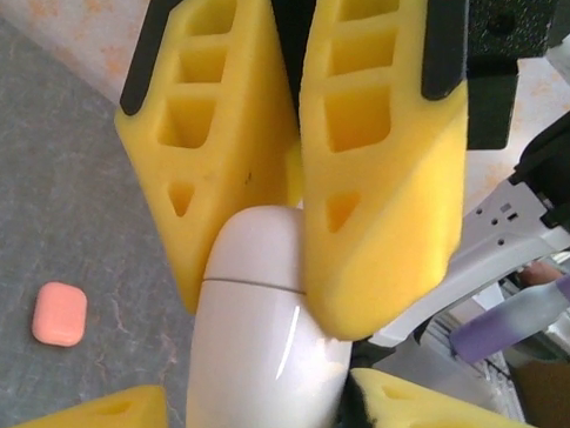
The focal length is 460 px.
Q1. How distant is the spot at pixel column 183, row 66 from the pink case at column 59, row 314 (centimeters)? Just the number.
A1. 37.4

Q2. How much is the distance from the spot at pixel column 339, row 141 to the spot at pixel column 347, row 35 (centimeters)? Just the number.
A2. 1.7

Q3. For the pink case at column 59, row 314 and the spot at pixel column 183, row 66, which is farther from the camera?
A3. pink case at column 59, row 314

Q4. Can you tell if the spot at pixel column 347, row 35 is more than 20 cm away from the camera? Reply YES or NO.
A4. NO

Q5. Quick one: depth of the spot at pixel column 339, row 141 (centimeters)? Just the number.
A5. 7.9

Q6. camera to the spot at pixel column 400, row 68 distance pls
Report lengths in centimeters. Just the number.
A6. 7.3

